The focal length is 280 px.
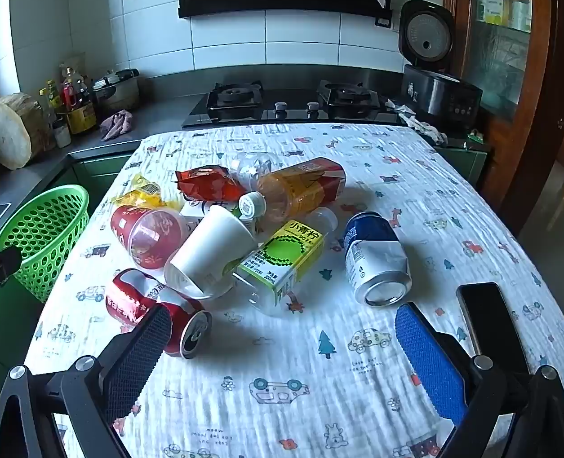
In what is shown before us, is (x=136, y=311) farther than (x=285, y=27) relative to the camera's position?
No

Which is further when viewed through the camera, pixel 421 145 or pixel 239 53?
pixel 239 53

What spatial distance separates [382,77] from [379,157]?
80.0 cm

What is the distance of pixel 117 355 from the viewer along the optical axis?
0.070 meters

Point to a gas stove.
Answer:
(282,101)

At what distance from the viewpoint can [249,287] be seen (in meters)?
0.287

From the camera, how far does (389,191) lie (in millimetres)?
476

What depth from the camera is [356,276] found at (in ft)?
0.934

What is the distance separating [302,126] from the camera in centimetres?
71.6

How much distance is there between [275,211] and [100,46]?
4.339 ft

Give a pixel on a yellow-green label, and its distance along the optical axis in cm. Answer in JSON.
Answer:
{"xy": [282, 258], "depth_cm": 30.0}

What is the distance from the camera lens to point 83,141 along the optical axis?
790 mm

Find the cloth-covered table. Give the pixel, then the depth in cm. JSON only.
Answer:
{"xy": [326, 394], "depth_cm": 22.6}

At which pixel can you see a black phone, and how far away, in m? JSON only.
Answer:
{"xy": [488, 317], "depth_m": 0.261}

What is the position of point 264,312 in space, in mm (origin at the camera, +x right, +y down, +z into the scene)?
(-19, 93, 297)

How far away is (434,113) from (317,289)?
0.813 m

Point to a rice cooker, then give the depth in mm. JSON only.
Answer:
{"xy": [435, 88], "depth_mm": 739}

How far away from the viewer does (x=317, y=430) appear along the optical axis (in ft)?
0.653

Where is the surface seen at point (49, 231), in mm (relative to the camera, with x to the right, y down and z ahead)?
(-588, 7, 517)

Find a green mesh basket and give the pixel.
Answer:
(43, 232)

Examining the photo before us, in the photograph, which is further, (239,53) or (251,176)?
(239,53)

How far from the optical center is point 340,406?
0.709 feet

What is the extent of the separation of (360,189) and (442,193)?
0.175m
